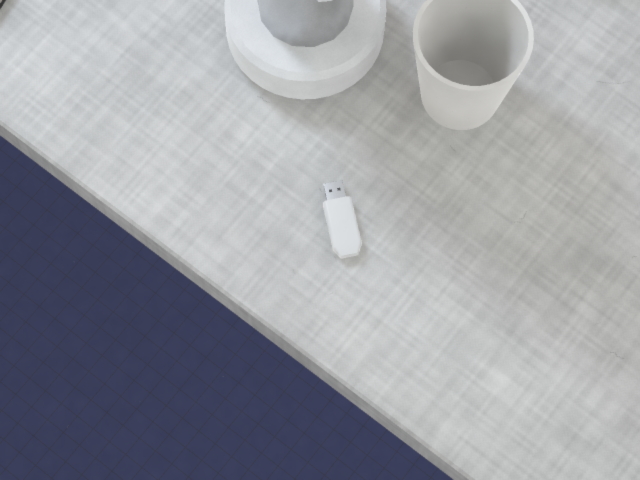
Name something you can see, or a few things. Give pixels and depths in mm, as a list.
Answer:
- USB stick [341,220]: 1001 mm

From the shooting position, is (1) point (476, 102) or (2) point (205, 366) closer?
(1) point (476, 102)

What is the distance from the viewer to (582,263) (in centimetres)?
100.3

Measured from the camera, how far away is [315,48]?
101.0 centimetres

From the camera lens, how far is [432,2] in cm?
97.0

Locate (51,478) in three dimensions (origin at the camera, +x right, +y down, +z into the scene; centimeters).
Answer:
(-30.4, 27.0, 185.4)

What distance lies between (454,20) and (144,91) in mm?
201

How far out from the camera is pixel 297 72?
39.57 inches

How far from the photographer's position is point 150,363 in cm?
190.0

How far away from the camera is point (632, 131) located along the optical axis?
103.3cm

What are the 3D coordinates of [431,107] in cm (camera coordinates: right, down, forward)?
(6.9, -8.2, 101.4)

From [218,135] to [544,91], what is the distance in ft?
0.685

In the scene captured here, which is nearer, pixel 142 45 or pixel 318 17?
pixel 318 17

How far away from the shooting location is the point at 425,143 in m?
1.028

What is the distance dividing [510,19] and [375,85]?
0.342ft

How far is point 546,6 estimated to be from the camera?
1.061 meters

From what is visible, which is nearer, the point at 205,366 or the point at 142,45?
the point at 142,45

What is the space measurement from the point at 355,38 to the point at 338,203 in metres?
0.103
